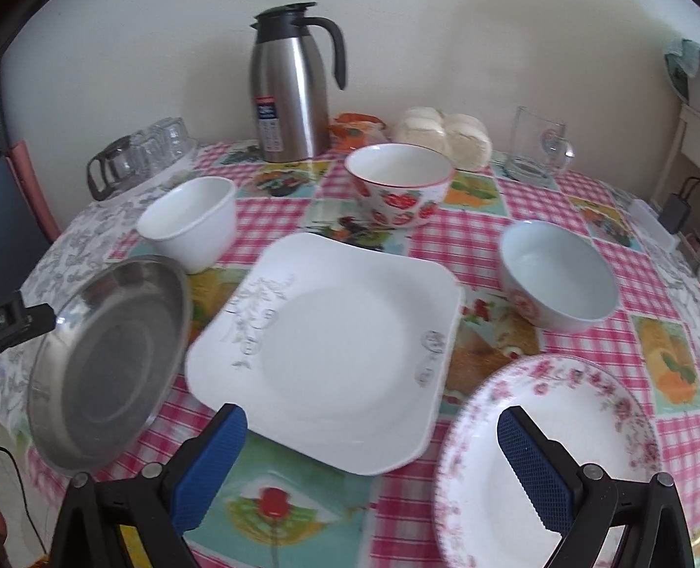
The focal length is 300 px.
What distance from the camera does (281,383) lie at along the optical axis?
195 millimetres

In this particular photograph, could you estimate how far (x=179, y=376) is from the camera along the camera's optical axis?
20.7 cm

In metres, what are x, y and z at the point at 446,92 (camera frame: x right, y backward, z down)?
(0.172, -0.468, -0.369)

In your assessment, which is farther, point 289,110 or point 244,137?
point 244,137

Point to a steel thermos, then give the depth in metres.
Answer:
[290,80], 0.372 metres

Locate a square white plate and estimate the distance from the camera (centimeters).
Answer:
(330, 350), 21.2 centimeters

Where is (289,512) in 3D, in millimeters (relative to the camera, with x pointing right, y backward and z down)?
(-39, -138, 133)

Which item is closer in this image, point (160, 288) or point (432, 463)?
point (432, 463)

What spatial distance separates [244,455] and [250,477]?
1.6 centimetres

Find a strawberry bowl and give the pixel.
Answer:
(398, 182)

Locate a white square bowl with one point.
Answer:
(187, 222)

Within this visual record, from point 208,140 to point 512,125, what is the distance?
672 millimetres

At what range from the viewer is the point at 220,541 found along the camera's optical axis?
12.2 centimetres

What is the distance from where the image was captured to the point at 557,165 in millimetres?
354

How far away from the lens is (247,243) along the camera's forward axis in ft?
1.035

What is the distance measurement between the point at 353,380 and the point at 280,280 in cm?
10.6

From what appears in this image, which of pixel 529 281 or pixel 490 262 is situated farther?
pixel 490 262

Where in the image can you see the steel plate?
(108, 360)

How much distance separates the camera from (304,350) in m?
0.213

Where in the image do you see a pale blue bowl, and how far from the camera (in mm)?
(560, 277), 222 mm

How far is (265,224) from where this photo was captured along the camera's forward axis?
0.339 metres

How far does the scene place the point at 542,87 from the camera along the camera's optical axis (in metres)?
0.396

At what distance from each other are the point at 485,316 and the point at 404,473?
0.466 feet
